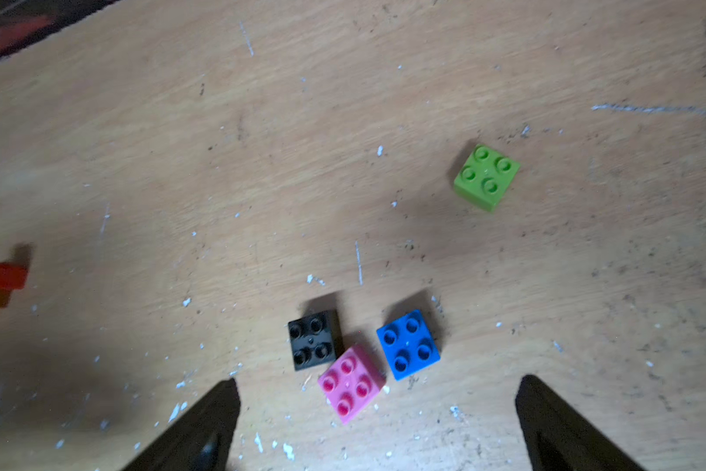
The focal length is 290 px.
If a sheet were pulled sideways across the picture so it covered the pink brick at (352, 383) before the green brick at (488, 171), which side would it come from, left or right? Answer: Left.
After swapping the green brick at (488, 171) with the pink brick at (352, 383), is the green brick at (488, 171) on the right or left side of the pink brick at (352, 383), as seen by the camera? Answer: Left.
